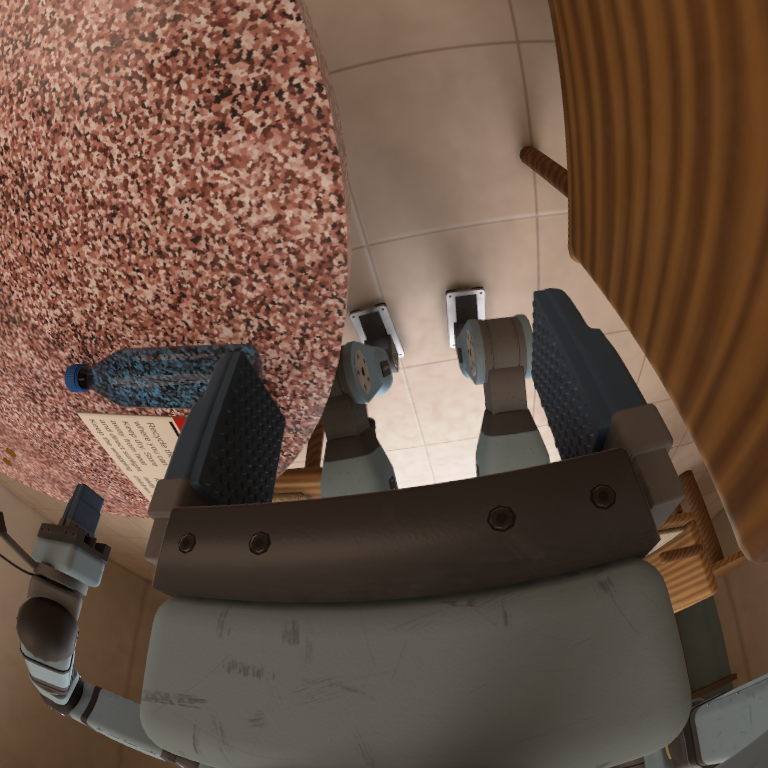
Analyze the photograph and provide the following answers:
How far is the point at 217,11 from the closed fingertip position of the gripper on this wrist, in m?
0.278

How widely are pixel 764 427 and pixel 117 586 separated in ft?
18.321

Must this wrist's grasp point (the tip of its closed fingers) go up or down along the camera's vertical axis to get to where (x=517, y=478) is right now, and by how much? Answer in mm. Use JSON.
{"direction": "down", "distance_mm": 23}

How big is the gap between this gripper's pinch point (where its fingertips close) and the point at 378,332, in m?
1.135

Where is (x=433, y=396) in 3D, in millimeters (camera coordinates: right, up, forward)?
(195, -49, 1538)

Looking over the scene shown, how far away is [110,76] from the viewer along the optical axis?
183 millimetres

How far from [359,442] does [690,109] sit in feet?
2.352

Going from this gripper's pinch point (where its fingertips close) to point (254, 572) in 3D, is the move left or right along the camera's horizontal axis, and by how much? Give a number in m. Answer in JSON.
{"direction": "left", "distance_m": 0.026}

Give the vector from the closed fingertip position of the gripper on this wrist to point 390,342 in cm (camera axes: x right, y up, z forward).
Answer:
(1.7, 12.5, 111.2)

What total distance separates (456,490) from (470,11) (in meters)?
1.050

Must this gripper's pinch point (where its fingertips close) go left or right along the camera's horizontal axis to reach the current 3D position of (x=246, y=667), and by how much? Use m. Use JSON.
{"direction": "left", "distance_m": 0.025}

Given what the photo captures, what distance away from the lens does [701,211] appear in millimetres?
222

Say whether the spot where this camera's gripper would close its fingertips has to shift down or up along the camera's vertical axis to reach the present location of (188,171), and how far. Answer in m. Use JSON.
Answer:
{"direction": "up", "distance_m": 0.162}

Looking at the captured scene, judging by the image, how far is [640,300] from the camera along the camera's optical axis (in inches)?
14.61

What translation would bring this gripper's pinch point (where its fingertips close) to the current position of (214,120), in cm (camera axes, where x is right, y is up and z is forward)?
(-12.9, 18.9, 9.6)

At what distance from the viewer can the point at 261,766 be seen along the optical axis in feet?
0.121

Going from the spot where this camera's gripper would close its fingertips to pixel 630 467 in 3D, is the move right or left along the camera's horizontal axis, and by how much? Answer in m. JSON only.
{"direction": "right", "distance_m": 0.040}

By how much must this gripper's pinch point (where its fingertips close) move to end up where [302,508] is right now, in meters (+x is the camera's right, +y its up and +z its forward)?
(-0.018, -0.030, -0.062)

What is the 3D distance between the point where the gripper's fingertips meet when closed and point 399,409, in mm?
1467

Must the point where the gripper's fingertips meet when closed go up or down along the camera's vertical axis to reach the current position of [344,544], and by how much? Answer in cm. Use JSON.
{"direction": "down", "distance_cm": 3.4}
